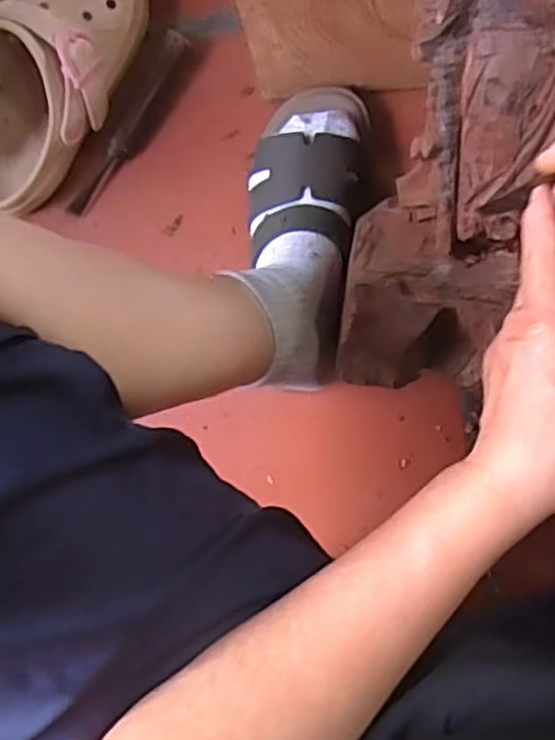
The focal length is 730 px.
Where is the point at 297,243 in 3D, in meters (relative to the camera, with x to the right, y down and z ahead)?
(0.014, -0.089, 0.508)

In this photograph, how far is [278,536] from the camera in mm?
377

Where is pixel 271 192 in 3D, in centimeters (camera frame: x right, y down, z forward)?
(-0.5, -13.5, 54.8)

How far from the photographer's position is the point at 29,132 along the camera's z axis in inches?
24.06

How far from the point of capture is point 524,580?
0.607m

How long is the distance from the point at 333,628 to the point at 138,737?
8.5 centimetres

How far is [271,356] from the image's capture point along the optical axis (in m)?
0.455

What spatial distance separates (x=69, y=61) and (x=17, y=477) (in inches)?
15.19

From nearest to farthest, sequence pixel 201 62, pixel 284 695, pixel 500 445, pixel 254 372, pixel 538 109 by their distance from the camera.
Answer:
1. pixel 284 695
2. pixel 500 445
3. pixel 538 109
4. pixel 254 372
5. pixel 201 62

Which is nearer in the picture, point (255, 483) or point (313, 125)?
point (313, 125)

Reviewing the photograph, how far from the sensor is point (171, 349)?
371 millimetres

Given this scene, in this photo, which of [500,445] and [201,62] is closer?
[500,445]

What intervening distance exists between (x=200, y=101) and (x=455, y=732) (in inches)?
19.87

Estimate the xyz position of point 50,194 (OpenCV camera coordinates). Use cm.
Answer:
(-18.4, -14.2, 58.5)

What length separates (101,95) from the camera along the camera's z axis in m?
0.570

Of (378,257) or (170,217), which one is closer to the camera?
(378,257)

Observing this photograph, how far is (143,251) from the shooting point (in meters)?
0.615

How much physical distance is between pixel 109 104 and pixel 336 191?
0.207 m

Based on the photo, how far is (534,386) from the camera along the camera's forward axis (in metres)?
0.322

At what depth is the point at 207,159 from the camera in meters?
0.604

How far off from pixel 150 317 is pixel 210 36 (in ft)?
1.175

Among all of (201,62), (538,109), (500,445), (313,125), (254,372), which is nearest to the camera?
(500,445)

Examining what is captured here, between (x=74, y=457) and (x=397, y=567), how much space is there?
13.9 centimetres
